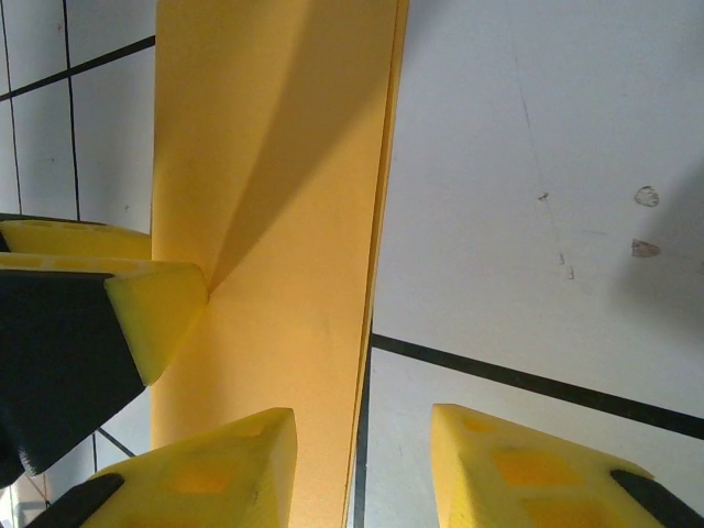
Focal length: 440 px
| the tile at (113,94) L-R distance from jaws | Left 0.114 m |
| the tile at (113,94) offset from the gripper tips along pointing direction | 0.148 m |
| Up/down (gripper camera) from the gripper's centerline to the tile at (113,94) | Up |
